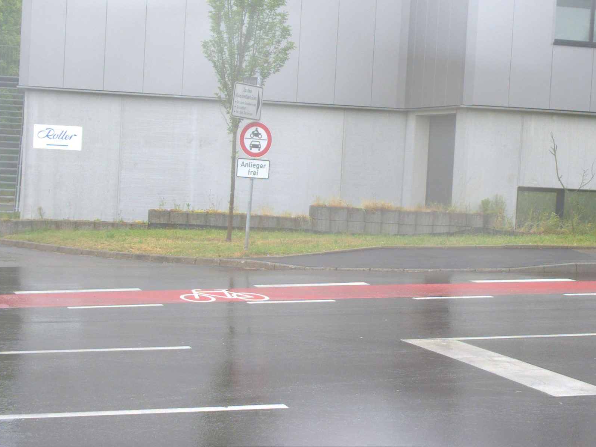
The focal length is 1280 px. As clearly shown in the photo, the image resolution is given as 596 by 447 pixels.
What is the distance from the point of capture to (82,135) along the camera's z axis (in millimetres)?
32568

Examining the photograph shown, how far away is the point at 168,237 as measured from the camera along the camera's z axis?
988 inches

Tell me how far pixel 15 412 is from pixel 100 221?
19.5m

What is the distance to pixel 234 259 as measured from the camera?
20.1 meters

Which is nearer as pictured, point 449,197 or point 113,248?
point 113,248

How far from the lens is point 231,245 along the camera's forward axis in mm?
22651

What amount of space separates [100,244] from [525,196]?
10.9 meters

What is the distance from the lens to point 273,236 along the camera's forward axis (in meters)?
26.0

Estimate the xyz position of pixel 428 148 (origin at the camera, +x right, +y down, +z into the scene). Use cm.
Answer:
(343, -196, 3340)

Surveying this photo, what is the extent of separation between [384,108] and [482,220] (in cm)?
603

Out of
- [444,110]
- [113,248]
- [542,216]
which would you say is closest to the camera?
[113,248]

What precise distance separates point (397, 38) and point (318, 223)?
24.8ft

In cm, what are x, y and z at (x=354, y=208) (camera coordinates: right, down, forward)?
(125, -32, 2839)

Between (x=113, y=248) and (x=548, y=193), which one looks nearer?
(x=113, y=248)

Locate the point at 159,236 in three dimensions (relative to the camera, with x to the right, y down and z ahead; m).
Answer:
(-2.73, 0.26, 25.06)

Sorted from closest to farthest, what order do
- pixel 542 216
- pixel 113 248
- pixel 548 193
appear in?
1. pixel 113 248
2. pixel 542 216
3. pixel 548 193

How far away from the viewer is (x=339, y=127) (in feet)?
111

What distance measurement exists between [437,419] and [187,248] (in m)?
14.0

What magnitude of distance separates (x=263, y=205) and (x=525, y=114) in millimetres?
7685

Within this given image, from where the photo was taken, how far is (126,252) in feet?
71.5

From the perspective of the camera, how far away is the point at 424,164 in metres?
33.4

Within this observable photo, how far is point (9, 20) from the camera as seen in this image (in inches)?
2293

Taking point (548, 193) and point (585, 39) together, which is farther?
point (548, 193)
